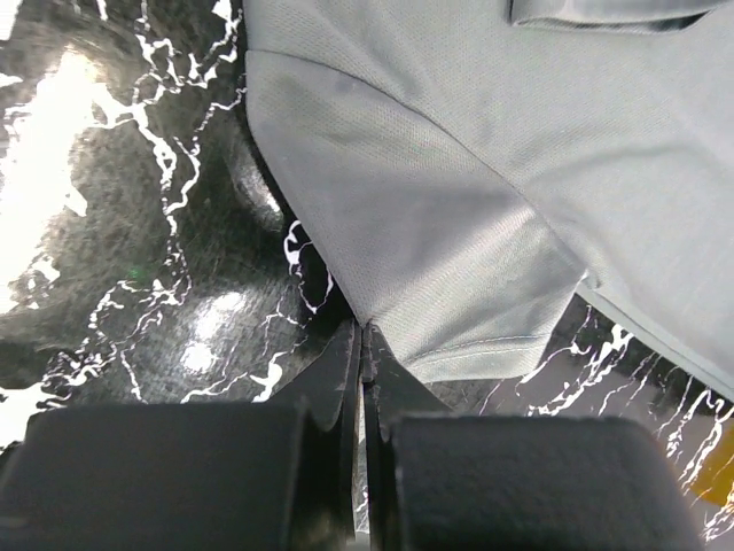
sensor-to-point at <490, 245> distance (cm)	20.7
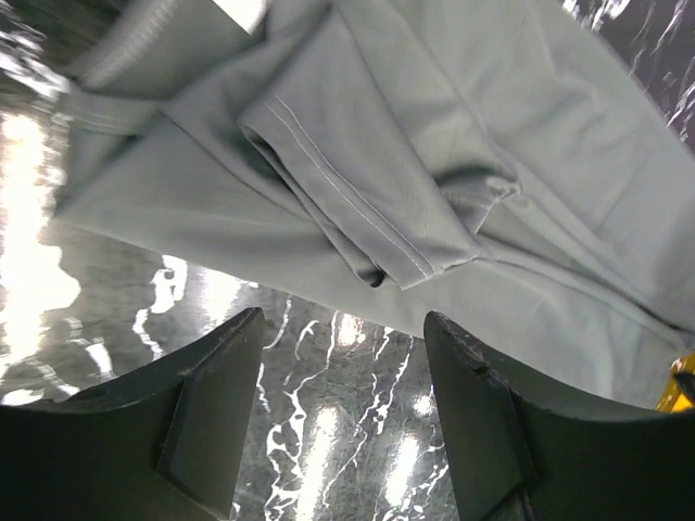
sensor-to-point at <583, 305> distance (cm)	36.9
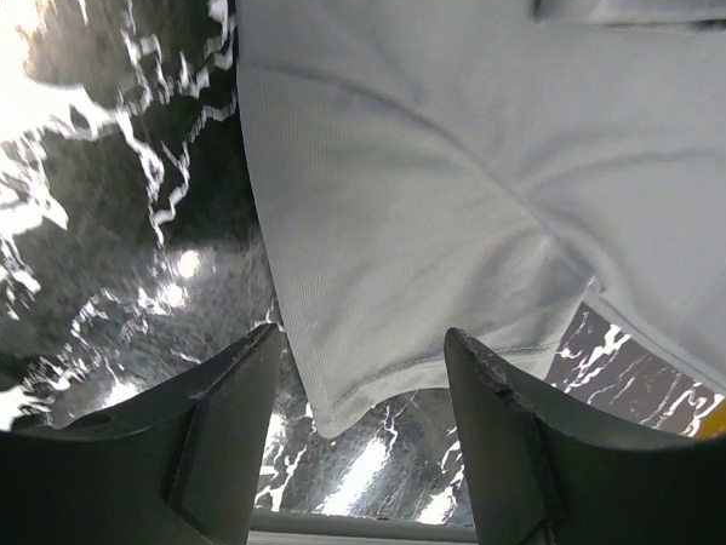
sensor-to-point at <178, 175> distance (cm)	15.6
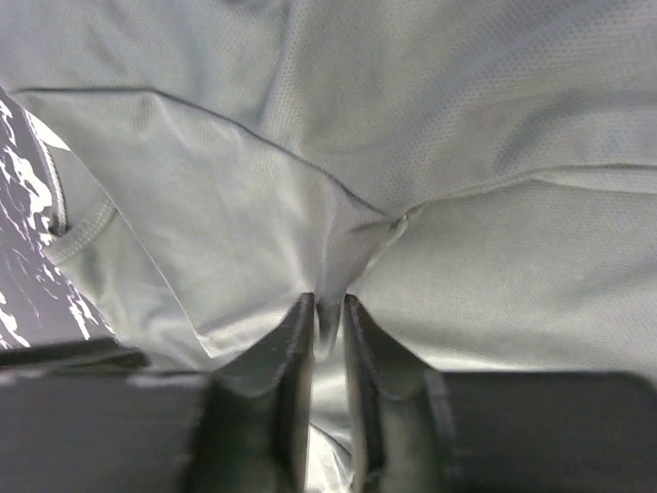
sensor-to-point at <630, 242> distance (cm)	12.9
